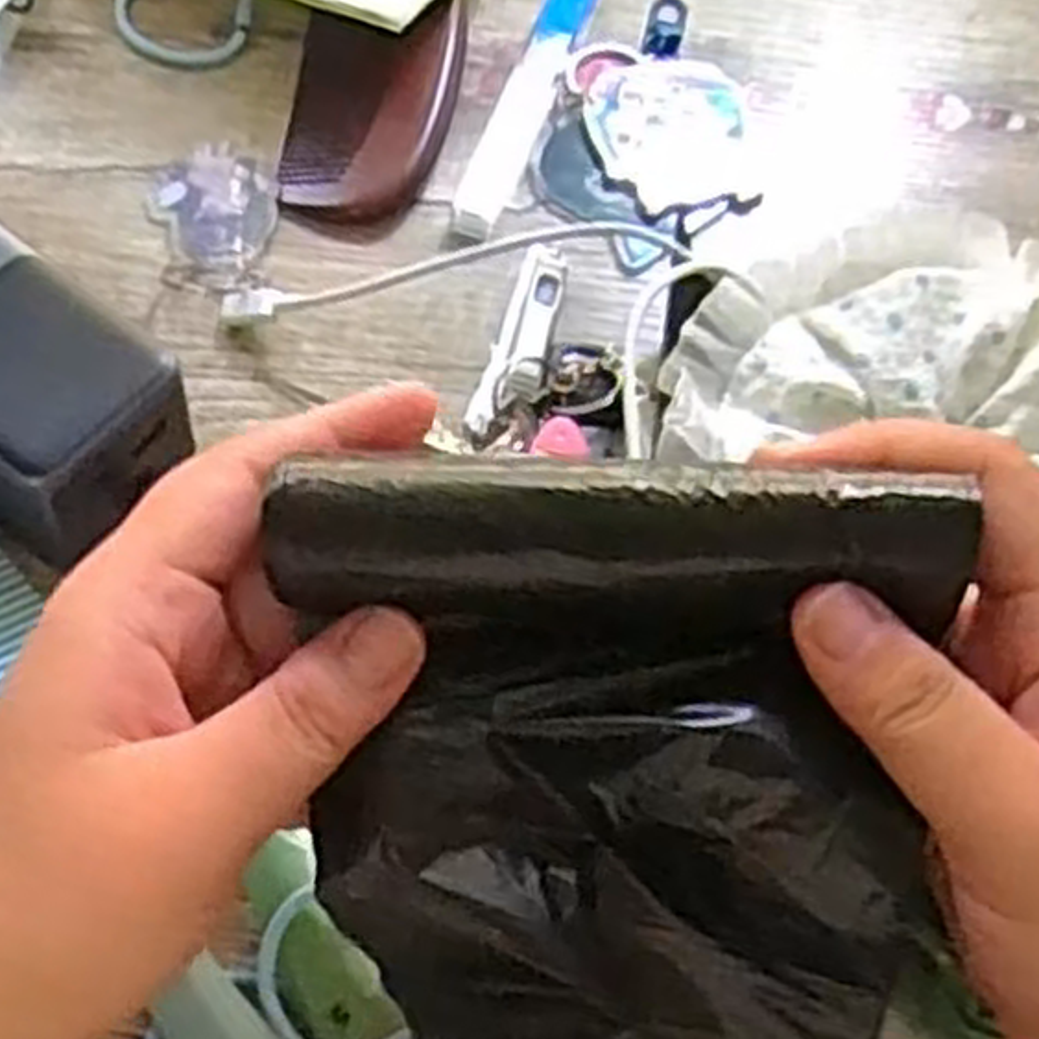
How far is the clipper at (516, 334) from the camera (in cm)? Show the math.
Endpoints: (559, 250), (484, 448)
Actual size ≈ 6.2 cm
Apparent size = √((559 − 484)² + (448 − 250)²) = 212 px
Focal length ≈ 1420 px
Depth = focal length × actual size / apparent size = 1420 × 6.2 / 212 = 41.5 cm
